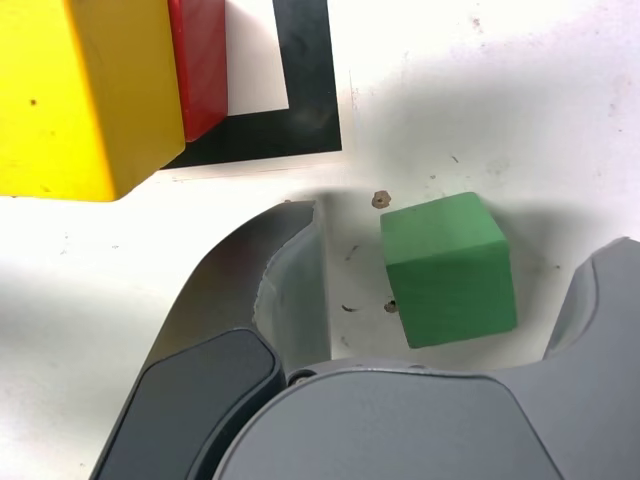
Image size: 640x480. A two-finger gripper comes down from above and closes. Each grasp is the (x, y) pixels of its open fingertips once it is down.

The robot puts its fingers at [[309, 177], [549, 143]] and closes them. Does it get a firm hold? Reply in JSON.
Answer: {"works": false, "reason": "misses"}

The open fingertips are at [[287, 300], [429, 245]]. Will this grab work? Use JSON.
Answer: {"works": false, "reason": "finger_hits_object"}

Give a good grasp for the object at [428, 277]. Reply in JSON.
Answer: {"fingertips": [[364, 271], [517, 236]]}

